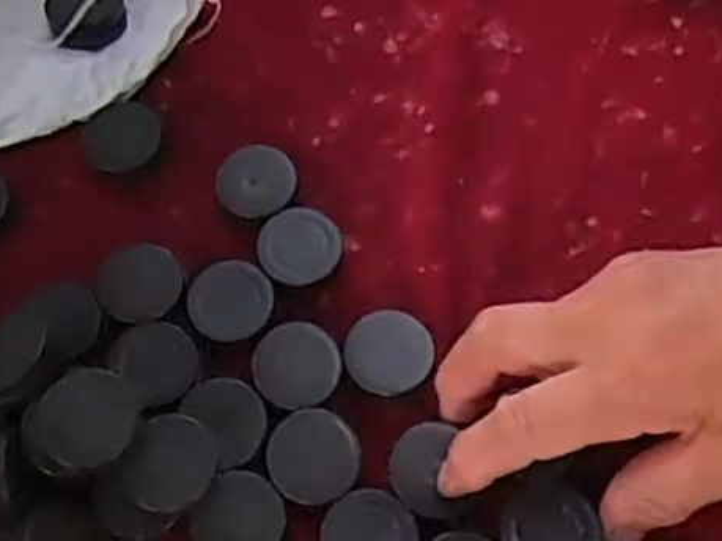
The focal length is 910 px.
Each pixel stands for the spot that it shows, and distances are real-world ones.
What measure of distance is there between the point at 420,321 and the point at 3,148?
0.612ft

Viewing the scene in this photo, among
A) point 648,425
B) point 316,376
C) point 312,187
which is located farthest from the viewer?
point 312,187

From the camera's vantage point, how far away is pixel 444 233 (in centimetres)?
36.3

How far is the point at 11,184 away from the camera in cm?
36.5

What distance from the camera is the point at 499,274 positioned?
0.360 metres

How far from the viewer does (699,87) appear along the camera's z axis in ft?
1.324

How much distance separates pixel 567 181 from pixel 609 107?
1.67 inches

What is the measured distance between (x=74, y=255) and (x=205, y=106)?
0.284 feet

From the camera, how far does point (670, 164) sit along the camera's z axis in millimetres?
387

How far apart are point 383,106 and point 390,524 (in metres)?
0.176

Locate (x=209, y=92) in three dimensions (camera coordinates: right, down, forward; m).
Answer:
(-0.065, -0.077, 0.392)

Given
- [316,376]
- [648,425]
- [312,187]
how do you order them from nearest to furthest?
1. [648,425]
2. [316,376]
3. [312,187]

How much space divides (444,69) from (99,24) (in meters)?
0.149

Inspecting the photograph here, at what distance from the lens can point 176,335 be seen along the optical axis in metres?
0.336

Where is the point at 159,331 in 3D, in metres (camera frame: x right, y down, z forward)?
(-0.075, 0.023, 0.336)

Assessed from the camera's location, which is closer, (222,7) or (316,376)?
(316,376)

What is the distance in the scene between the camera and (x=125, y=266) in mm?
348

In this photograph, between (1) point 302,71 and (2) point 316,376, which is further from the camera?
(1) point 302,71

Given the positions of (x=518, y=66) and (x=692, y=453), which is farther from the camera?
(x=518, y=66)

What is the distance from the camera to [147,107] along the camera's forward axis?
37.6cm

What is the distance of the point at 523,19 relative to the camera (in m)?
0.413

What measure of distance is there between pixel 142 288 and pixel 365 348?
0.288 ft

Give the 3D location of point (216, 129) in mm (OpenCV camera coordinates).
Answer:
(-62, -60, 385)
